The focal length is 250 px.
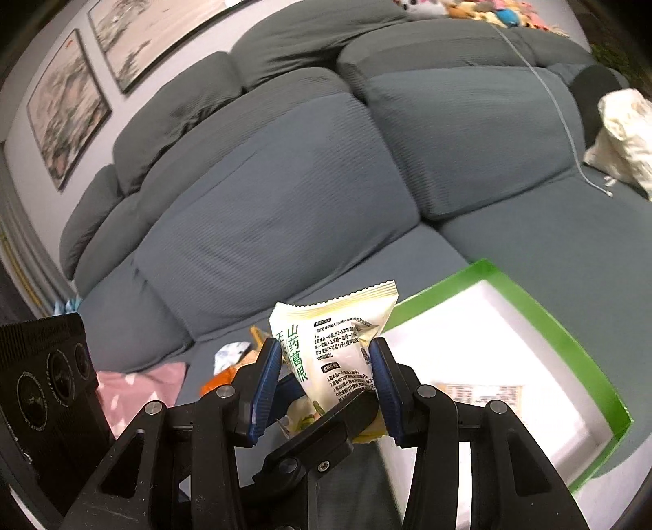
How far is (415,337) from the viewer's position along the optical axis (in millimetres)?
309

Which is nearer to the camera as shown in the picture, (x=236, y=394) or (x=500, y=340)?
(x=236, y=394)

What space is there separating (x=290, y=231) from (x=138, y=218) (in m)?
0.572

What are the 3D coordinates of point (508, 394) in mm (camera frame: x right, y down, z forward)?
(188, 118, 183)

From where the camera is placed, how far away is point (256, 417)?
73 millimetres

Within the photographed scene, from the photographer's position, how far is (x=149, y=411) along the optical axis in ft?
0.204

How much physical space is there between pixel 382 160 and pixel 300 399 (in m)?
0.481

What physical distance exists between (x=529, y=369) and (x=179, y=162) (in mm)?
853

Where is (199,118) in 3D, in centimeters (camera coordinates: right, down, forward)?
(-36.3, -46.6, 55.6)

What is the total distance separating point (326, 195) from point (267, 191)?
117 millimetres

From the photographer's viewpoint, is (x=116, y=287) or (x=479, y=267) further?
(x=116, y=287)

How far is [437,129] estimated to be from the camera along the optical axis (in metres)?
0.394

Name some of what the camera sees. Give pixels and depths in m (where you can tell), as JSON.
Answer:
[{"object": "grey-blue sofa", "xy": [285, 196], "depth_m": 0.466}, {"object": "shallow green-edged box", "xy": [542, 317]}]

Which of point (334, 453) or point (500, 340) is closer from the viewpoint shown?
point (334, 453)

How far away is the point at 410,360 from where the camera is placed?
0.953 feet

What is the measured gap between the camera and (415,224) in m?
0.540

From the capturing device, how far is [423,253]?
18.38 inches

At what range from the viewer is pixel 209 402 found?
7.1 cm
